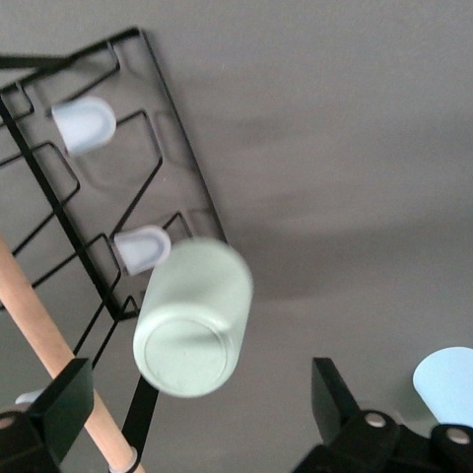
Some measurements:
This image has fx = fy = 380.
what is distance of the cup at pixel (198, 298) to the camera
22.9 cm
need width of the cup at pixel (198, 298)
6.6 cm
